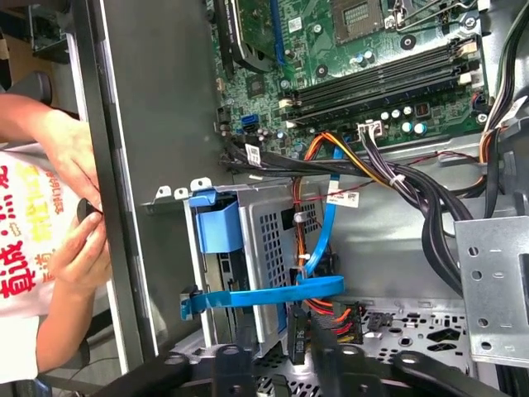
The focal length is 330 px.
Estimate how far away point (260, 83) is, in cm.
33.5
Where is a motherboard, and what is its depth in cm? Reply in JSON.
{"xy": [390, 68], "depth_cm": 26.8}
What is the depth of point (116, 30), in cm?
23.5
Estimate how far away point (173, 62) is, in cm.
29.8
